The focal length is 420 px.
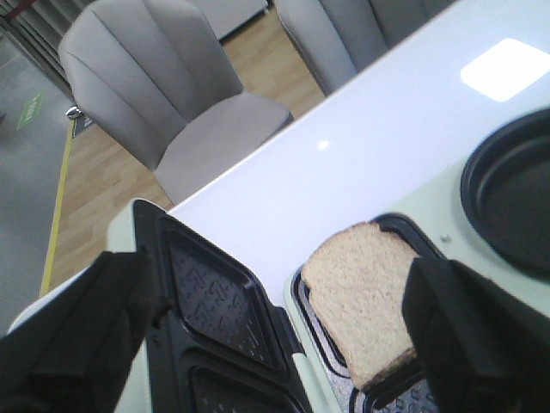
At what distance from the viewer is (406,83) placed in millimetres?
631

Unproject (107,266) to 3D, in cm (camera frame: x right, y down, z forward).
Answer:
(-3.9, 1.8, 9.9)

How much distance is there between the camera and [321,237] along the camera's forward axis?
518mm

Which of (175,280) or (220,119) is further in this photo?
(220,119)

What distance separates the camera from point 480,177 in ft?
1.258

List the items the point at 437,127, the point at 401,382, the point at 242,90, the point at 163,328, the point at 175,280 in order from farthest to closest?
the point at 242,90 > the point at 437,127 > the point at 401,382 > the point at 175,280 > the point at 163,328

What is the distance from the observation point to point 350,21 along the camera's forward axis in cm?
109.7

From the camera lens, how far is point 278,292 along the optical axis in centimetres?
49.6

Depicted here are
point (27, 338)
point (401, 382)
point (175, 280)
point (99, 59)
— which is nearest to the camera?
point (27, 338)

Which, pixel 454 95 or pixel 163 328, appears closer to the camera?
pixel 163 328

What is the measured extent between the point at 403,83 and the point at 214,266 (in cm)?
42.7

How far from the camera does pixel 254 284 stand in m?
0.395

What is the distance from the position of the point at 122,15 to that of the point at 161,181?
1.755 feet

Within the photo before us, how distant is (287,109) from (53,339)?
1255mm

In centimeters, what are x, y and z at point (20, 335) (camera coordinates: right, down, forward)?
(-4.5, 2.6, 7.5)

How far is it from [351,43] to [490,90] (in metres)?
0.639

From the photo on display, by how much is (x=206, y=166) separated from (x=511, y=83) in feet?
3.017

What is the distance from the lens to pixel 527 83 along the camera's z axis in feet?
1.719

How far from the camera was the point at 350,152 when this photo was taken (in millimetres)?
591

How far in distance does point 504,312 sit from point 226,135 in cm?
131.2

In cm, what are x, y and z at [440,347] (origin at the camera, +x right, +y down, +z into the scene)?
(3.2, 3.1, 8.2)

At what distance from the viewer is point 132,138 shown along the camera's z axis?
1.368 meters
